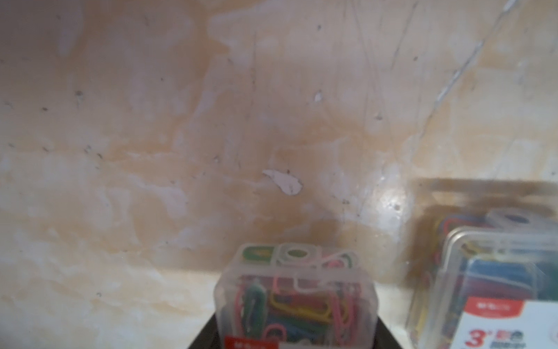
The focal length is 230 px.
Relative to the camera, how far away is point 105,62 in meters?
0.09

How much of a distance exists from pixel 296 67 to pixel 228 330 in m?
0.08

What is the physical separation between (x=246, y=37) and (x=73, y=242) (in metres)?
0.12

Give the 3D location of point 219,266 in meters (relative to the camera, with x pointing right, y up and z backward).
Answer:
(-0.028, -0.042, -0.113)

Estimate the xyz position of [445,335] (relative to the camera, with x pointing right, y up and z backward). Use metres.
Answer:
(0.062, -0.056, -0.081)

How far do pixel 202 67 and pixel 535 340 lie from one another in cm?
14.7

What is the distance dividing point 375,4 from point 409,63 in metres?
0.02

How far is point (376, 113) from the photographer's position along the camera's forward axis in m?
0.08

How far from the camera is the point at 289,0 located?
76 millimetres

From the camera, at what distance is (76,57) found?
9.1cm

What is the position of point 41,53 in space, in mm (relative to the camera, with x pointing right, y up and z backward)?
(-86, 41, -92)

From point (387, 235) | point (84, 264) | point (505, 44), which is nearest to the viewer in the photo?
point (505, 44)

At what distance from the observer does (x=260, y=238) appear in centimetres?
10.5

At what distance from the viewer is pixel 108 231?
11.5cm

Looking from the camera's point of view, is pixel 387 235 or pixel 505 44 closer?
pixel 505 44

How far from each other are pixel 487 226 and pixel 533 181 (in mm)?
25

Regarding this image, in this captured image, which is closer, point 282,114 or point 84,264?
point 282,114

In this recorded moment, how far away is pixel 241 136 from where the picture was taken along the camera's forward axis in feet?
0.30

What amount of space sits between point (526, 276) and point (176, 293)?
5.74 inches

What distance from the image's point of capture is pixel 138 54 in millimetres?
88

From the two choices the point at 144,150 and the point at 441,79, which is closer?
the point at 441,79

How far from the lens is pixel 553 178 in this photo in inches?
3.19

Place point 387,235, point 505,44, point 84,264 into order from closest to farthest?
point 505,44, point 387,235, point 84,264
